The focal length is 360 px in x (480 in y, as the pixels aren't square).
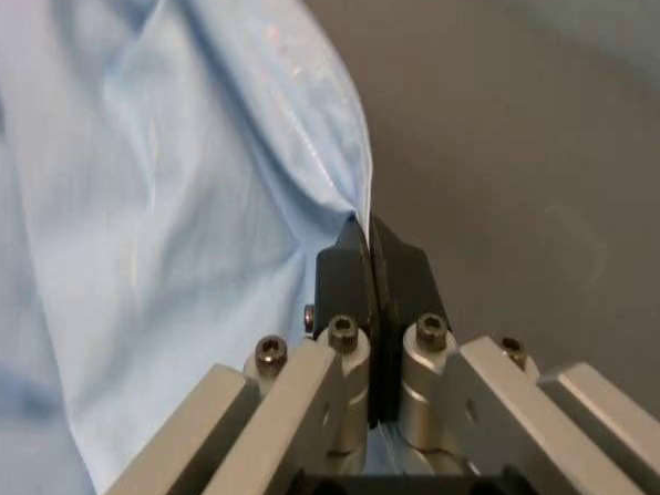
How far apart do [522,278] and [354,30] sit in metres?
0.217

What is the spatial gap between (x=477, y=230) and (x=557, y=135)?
5.31 inches

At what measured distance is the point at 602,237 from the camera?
0.266 m

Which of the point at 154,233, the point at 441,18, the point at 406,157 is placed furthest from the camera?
the point at 441,18

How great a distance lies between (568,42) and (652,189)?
0.470 ft

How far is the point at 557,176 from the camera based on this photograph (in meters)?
0.285

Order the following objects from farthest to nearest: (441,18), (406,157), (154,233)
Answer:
(441,18) > (406,157) > (154,233)

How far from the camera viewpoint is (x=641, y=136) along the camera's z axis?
0.335 meters

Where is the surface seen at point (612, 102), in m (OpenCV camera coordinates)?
(0.282, -0.108, 0.353)

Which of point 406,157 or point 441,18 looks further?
point 441,18

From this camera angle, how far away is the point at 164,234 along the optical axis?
18.4cm

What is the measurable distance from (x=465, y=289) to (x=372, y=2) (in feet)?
0.830

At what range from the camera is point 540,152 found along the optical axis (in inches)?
11.59

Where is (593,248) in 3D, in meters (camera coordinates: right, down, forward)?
(0.190, 0.001, 0.258)

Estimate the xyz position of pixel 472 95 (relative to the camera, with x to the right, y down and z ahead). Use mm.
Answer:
(124, -99, 311)

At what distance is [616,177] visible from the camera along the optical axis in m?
0.302

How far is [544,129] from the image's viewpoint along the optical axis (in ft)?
1.018

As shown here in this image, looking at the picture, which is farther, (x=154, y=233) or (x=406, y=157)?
(x=406, y=157)

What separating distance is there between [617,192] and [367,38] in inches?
9.17

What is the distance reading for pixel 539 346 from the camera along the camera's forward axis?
0.215 metres

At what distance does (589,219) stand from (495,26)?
7.62 inches

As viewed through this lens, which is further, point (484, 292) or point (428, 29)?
point (428, 29)

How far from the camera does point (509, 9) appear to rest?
0.381 m
